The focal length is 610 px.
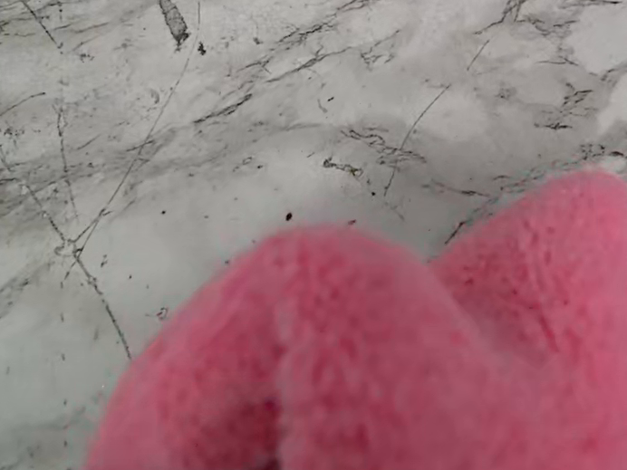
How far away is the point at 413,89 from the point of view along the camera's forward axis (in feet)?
0.972

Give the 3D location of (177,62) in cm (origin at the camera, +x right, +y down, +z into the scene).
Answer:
(-7.3, -8.9, 33.3)

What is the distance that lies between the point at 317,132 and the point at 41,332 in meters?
0.135

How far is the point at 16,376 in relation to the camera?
0.863 ft

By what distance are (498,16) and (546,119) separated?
7.1cm

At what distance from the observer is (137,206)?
0.956ft

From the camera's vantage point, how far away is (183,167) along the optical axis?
29.8 cm

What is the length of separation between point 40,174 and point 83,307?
0.075 meters

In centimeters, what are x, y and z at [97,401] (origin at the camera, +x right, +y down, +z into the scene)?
(-7.6, 5.3, 25.2)

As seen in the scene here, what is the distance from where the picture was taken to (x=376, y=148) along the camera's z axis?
0.930ft

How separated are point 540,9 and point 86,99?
0.812ft

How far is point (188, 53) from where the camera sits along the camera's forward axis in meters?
0.335

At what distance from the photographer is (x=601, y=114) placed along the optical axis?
0.270 metres

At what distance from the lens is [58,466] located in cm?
24.4

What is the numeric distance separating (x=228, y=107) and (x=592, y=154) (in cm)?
17.8

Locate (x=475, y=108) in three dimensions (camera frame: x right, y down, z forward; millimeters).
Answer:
(79, -58, 284)

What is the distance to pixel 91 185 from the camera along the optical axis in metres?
0.301
